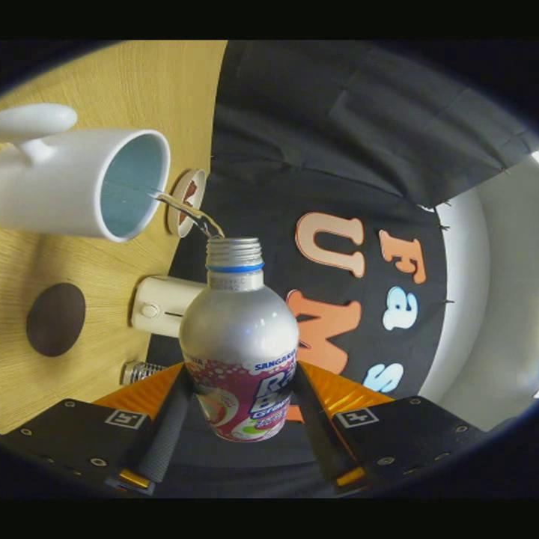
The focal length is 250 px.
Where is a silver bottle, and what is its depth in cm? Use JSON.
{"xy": [240, 328], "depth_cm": 10.5}
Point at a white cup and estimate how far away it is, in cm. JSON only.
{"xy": [67, 184], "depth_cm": 9.6}
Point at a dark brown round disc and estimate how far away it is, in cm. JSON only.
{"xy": [58, 313], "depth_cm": 22.4}
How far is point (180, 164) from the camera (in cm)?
44.9
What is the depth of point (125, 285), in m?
0.425
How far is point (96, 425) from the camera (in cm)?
6.3
